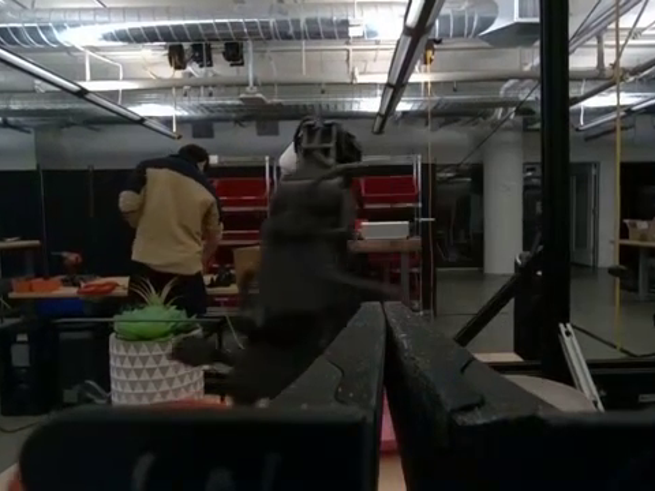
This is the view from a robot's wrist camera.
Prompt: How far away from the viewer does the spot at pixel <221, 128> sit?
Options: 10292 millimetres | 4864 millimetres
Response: 4864 millimetres

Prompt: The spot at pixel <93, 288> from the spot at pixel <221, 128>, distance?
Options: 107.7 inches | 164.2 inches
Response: 107.7 inches

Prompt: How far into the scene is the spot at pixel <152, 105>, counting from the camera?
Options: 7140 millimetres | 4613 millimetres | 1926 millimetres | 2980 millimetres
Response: 4613 millimetres

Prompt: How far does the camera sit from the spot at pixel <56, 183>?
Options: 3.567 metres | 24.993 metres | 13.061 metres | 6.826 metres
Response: 3.567 metres

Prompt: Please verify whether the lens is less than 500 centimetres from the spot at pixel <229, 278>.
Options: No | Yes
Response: Yes

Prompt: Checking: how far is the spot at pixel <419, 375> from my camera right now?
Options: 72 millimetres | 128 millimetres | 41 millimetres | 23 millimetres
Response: 72 millimetres

